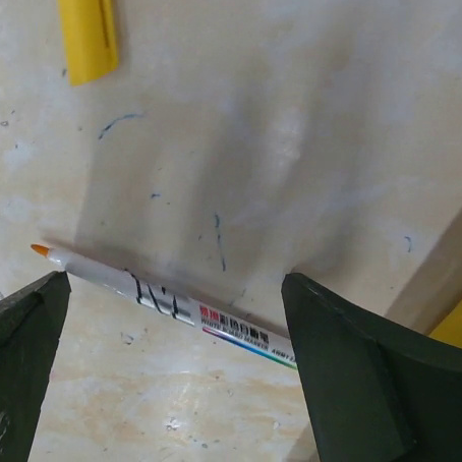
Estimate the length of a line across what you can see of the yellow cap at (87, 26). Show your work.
Physical size ~ 1.5 cm
Edge pixels: (62, 30), (115, 23)
Size in the image = sqrt((115 - 62)**2 + (30 - 23)**2) = 53 px
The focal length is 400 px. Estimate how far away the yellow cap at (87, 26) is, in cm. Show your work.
Depth = focal length * physical size / size in the image = 400 * 1.5 / 53 = 11.3 cm
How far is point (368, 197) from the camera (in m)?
0.133
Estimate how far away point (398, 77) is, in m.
0.115
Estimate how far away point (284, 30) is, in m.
0.113
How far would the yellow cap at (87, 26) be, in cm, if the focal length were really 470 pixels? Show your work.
Depth = focal length * physical size / size in the image = 470 * 1.5 / 53 = 13.3 cm
